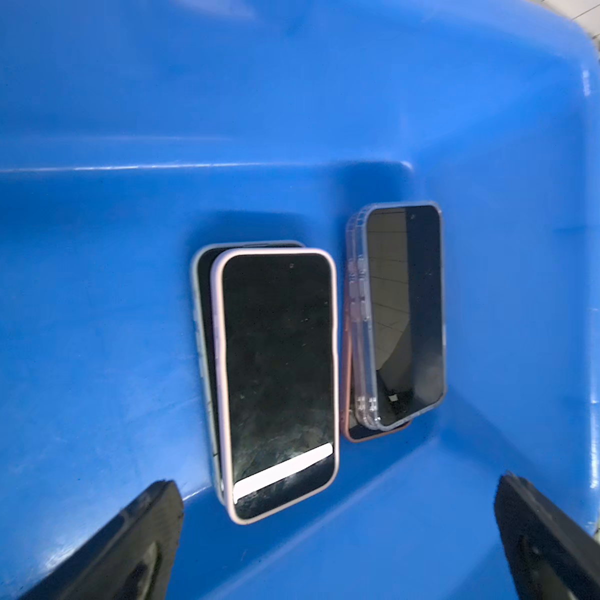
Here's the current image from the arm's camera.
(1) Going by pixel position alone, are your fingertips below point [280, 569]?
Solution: No.
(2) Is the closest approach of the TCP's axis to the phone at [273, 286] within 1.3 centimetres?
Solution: no
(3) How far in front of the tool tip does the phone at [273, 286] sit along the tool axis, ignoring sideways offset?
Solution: About 4.2 inches, forward only.
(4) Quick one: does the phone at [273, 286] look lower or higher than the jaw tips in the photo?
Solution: The phone at [273, 286] is higher in the photo.
